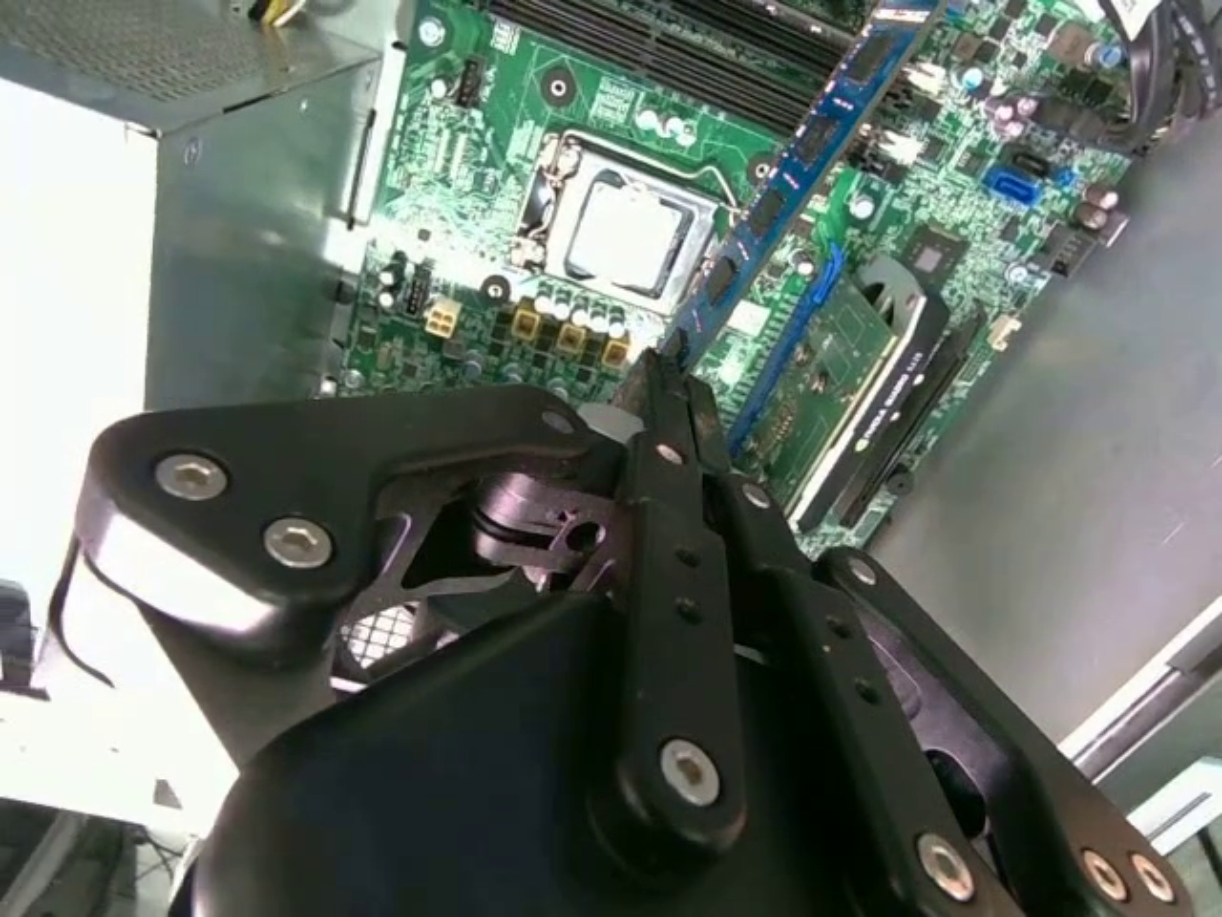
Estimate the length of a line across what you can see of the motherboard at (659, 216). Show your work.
Real size ≈ 24.7 cm
Edges: (382, 158), (1034, 296)
Size in the image = √((1034 - 382)² + (296 - 158)²) = 666 px
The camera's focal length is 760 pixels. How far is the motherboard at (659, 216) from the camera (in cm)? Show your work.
Depth = focal length × real size / size in the image = 760 × 24.7 / 666 = 28.2 cm
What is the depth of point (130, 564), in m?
0.068
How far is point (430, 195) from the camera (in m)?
0.269
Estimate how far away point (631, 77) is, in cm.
24.7
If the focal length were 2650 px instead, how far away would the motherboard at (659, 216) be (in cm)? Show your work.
Depth = focal length × real size / size in the image = 2650 × 24.7 / 666 = 98.3 cm
